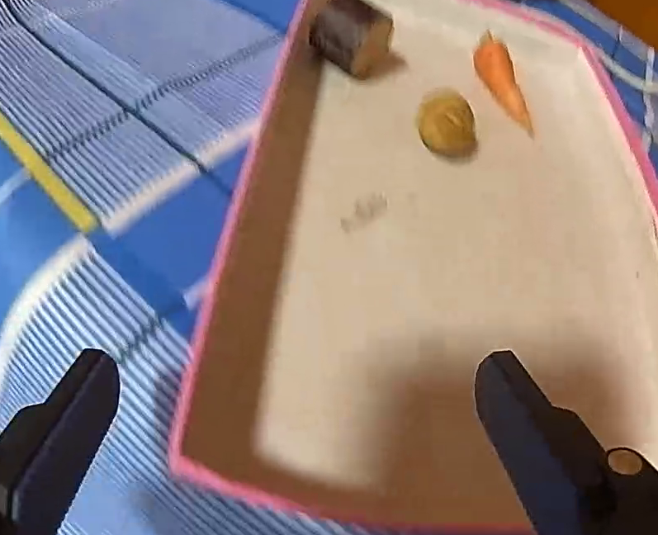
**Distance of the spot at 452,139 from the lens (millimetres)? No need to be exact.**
215

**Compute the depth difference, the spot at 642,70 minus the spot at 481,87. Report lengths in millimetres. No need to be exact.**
116

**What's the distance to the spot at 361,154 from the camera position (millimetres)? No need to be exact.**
207

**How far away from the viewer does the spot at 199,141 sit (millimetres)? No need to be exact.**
189

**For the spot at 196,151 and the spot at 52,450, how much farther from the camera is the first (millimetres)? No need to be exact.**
109

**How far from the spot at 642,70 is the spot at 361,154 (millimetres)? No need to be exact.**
356

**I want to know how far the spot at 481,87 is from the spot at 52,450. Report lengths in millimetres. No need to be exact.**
268

